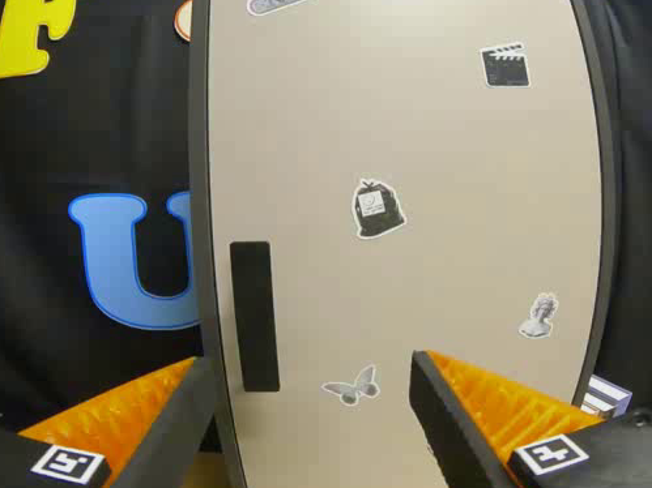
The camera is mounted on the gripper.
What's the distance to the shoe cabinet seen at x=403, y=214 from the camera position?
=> It's about 31.6 centimeters away.
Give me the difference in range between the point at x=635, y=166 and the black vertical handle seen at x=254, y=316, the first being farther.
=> 53.4 centimeters farther.
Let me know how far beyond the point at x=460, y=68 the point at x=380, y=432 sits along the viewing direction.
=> It's 4.9 centimeters deeper.
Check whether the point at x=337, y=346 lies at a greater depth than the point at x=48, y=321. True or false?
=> False
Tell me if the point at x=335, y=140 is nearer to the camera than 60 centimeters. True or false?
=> True
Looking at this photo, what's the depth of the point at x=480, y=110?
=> Its depth is about 30.6 centimeters.
